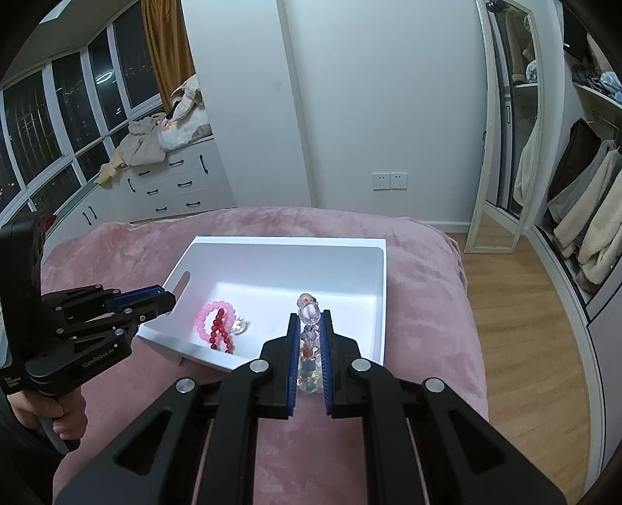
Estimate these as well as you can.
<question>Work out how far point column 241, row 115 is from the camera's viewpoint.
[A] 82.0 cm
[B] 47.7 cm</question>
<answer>[A] 82.0 cm</answer>
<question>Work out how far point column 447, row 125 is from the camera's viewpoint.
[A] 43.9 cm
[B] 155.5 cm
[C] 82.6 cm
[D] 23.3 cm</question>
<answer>[C] 82.6 cm</answer>
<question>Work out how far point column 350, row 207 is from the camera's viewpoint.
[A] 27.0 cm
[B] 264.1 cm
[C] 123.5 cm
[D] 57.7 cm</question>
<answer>[C] 123.5 cm</answer>
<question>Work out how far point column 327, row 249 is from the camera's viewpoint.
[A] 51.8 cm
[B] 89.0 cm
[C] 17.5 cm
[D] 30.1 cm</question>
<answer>[D] 30.1 cm</answer>
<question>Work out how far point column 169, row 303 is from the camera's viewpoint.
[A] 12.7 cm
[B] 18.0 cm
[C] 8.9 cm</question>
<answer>[B] 18.0 cm</answer>
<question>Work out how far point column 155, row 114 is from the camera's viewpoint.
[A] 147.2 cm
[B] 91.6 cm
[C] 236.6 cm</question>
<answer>[A] 147.2 cm</answer>
